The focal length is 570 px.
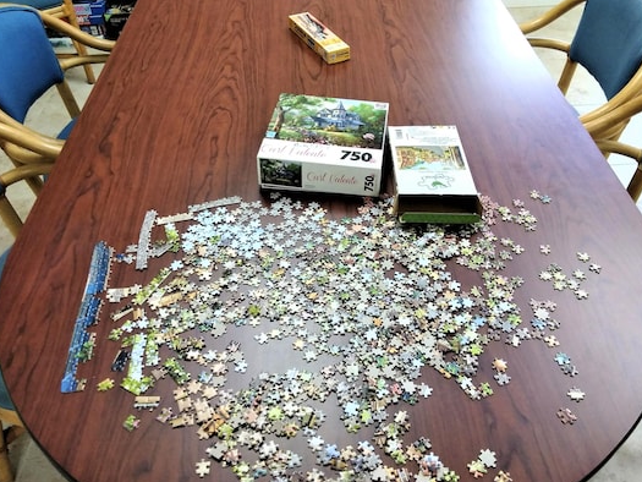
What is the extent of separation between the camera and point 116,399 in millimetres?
894

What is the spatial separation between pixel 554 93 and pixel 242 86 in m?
0.83

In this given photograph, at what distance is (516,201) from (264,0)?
115 cm

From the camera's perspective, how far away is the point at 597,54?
183cm

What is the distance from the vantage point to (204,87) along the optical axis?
1.51 m

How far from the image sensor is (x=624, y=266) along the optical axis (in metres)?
1.06

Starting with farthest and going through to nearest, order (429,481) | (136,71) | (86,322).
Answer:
(136,71), (86,322), (429,481)

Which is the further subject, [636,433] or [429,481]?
[636,433]

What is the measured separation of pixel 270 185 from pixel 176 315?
0.36 meters

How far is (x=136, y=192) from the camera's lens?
4.00ft

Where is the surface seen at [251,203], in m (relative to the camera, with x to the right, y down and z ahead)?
(-0.15, -0.08, 1.20)

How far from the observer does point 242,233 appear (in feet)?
3.72

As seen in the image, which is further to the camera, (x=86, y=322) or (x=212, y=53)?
(x=212, y=53)

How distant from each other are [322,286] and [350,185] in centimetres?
26

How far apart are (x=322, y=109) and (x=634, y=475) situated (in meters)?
1.38

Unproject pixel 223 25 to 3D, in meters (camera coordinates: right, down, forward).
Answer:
(-0.30, -0.67, 1.76)

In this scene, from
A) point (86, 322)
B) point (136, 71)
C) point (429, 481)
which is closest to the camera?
point (429, 481)

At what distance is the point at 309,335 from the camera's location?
38.0 inches

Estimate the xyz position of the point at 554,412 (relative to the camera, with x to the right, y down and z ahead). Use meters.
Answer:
(0.36, 0.27, 0.87)

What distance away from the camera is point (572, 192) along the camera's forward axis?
3.98 feet

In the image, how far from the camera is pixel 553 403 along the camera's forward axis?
0.88m

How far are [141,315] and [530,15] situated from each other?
360 centimetres

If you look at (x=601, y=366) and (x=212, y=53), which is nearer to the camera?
(x=601, y=366)
